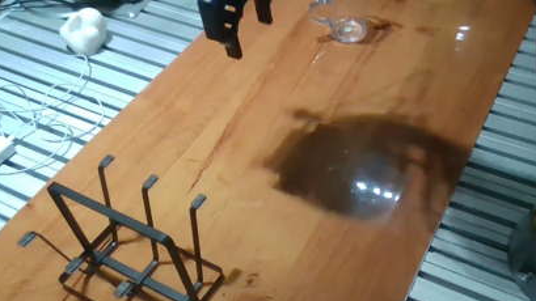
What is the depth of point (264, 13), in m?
0.849
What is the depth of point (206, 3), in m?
0.729
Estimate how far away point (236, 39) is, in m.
0.789
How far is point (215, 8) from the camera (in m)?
0.728
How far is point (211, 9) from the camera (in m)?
0.731
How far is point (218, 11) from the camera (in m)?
0.733
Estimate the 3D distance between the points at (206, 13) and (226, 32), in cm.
3.3
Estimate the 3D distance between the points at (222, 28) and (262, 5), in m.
0.110
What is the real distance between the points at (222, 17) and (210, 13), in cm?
1.5
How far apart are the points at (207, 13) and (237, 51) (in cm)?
7.7
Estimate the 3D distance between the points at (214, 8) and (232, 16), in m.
0.044
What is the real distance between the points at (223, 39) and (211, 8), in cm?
4.5
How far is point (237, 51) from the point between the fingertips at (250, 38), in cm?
4.6
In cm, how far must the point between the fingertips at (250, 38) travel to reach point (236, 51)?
4.7
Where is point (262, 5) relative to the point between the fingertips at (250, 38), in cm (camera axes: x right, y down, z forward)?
1.7, -4.5, -0.2
